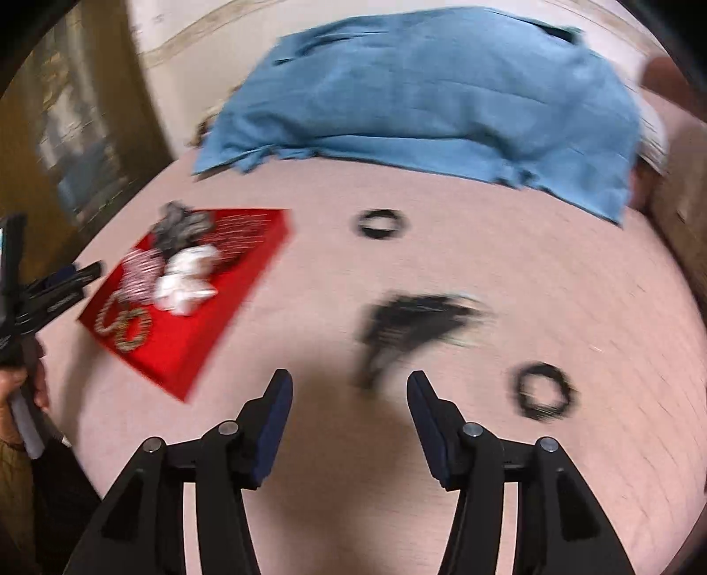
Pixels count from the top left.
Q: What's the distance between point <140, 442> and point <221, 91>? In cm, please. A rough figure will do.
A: about 116 cm
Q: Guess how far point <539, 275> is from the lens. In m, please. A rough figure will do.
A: about 0.24 m
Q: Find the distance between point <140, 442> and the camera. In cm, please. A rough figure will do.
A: about 17 cm
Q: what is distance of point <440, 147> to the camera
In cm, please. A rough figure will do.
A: about 41 cm
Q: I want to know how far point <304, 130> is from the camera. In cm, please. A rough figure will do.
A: about 47 cm
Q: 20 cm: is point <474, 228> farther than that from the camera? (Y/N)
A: Y
